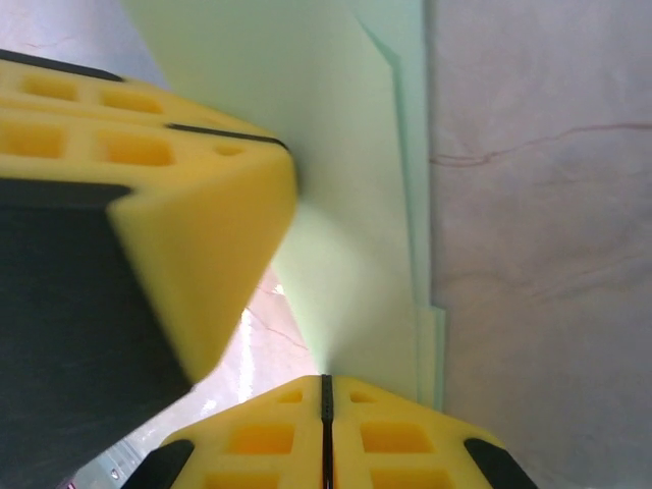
How far does point (558, 161) lie from the point of view of this shot? Roughly is fine.
5cm
Pick the farther one: point (563, 410) or point (253, 357).
Point (253, 357)
In this picture, how far from the camera is point (251, 440)? Roughly is fine.
7cm
